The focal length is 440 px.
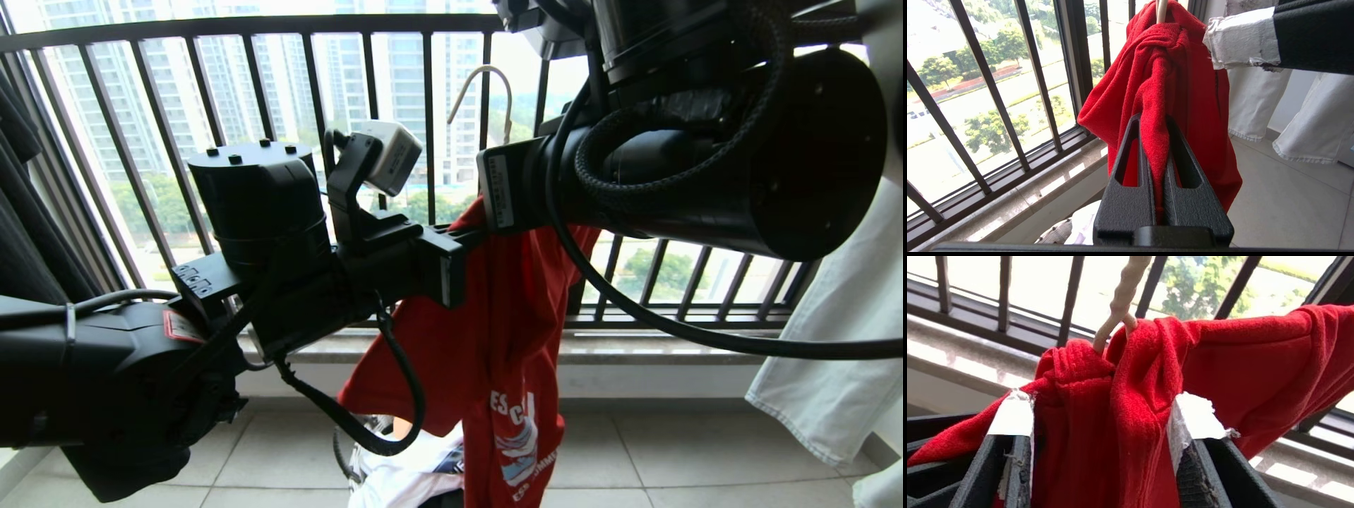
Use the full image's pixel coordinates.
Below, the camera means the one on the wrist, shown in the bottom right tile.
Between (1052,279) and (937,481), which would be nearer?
(937,481)

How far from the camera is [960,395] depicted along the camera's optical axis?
0.95m

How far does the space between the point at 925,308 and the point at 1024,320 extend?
0.677ft

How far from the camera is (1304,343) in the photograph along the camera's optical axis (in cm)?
15.7

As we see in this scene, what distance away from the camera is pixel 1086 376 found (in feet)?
0.42

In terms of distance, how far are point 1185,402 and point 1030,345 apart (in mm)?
827

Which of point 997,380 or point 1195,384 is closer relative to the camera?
point 1195,384

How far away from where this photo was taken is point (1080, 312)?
879 millimetres

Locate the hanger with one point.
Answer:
(1137,262)

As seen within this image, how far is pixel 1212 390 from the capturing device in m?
0.16

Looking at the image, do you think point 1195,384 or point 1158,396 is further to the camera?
point 1195,384

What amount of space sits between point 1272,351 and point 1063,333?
750 mm

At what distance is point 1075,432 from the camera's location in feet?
0.41

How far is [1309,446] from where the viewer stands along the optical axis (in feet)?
3.31

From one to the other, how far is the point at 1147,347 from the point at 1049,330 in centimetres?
83.9

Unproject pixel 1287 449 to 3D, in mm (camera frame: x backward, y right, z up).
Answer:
(-993, 329, -146)

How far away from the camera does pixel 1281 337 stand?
154 mm

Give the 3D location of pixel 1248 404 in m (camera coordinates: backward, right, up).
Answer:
(-0.165, 0.041, -0.008)
